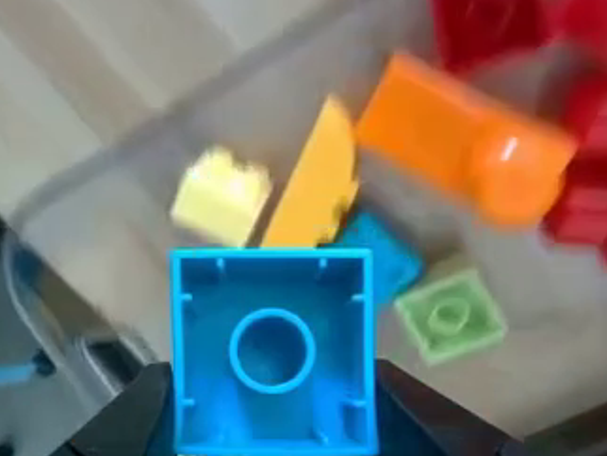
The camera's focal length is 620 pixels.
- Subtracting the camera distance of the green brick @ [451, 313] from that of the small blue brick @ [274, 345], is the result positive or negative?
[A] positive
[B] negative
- [B] negative
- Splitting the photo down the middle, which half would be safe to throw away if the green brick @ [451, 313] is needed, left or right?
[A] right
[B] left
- [B] left
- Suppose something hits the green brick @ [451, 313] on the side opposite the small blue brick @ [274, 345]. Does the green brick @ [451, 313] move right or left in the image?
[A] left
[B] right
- [A] left
